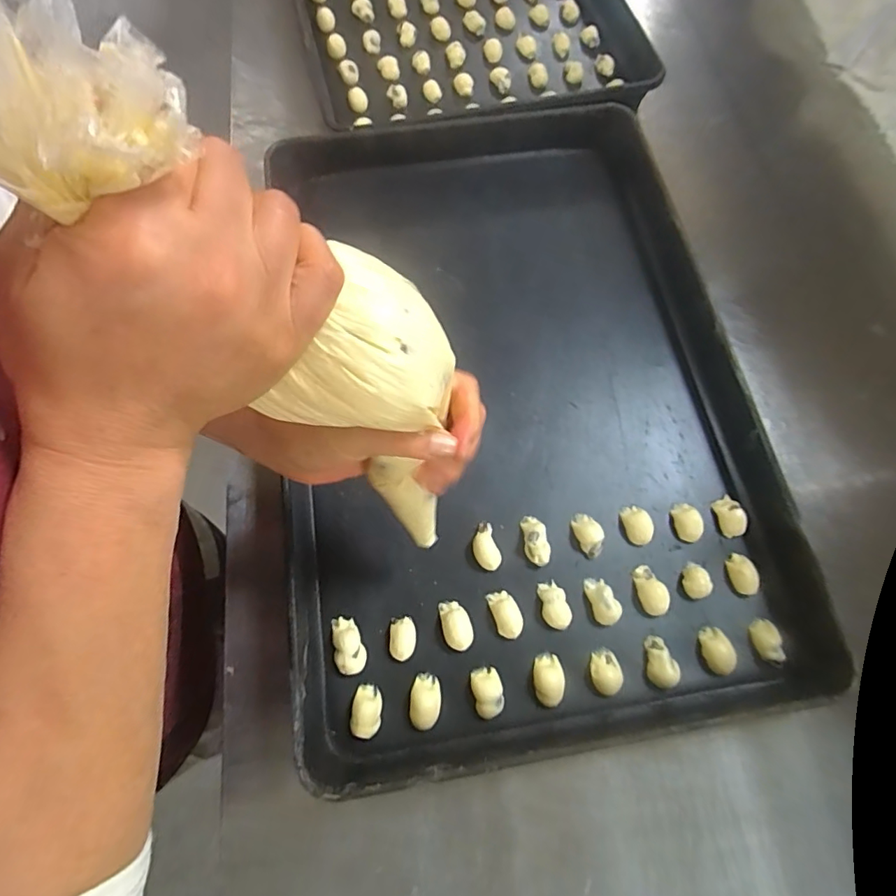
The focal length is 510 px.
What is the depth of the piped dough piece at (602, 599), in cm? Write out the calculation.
Edge pixels: (593, 579), (610, 626)
Real size ≈ 4.0 cm
Size in pixels = √((610 − 593)² + (626 − 579)²) = 50 px
Distance = focal length × real size / size in pixels = 510 × 4.0 / 50 = 40.8 cm
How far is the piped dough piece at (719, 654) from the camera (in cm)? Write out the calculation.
Edge pixels: (705, 627), (728, 675)
Real size ≈ 4.1 cm
Size in pixels = √((728 − 705)² + (675 − 627)²) = 53 px
Distance = focal length × real size / size in pixels = 510 × 4.1 / 53 = 39.5 cm
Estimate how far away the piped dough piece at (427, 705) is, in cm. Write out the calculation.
Edge pixels: (427, 672), (422, 731)
Real size ≈ 4.4 cm
Size in pixels = √((427 − 422)² + (731 − 672)²) = 59 px
Distance = focal length × real size / size in pixels = 510 × 4.4 / 59 = 38.0 cm
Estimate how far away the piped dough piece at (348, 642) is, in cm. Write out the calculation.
Edge pixels: (342, 616), (348, 676)
Real size ≈ 4.6 cm
Size in pixels = √((348 − 342)² + (676 − 616)²) = 60 px
Distance = focal length × real size / size in pixels = 510 × 4.6 / 60 = 39.1 cm
